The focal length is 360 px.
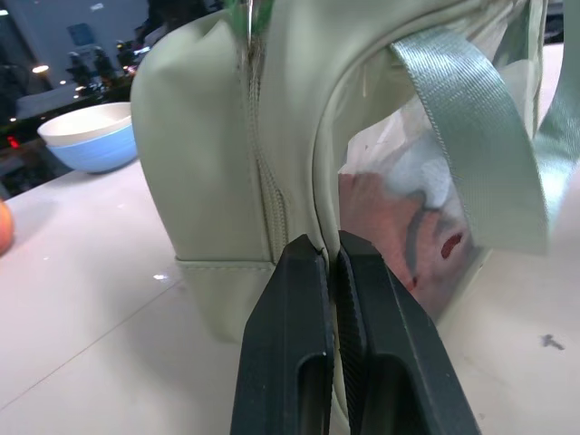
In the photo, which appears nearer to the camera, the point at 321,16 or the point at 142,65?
the point at 321,16

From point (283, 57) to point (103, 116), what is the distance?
1.810ft

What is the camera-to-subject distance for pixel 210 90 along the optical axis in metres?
0.110

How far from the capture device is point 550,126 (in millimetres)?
174

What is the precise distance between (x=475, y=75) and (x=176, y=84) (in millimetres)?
86

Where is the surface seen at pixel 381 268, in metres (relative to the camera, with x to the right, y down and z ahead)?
(0.019, 0.010, 0.074)

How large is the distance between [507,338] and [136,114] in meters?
0.187

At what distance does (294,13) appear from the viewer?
83mm

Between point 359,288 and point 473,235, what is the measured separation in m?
0.051

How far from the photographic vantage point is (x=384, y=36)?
81 millimetres

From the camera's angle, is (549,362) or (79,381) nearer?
(549,362)

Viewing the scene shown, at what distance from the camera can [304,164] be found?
0.082 m

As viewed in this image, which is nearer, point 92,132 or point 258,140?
point 258,140

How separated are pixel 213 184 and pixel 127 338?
159 millimetres

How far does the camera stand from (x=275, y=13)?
0.291 ft

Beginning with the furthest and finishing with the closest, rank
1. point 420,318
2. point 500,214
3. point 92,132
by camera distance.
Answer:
point 92,132, point 500,214, point 420,318

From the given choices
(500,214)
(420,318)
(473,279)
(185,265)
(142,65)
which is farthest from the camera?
(473,279)

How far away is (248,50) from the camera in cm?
9.9

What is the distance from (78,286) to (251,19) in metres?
0.273

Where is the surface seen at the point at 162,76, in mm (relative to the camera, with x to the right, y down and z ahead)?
(-41, -46, 113)

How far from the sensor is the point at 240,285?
5.46 inches

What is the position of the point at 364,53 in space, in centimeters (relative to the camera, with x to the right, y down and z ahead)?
(1.7, -3.8, 8.1)

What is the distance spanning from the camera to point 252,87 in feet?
0.329
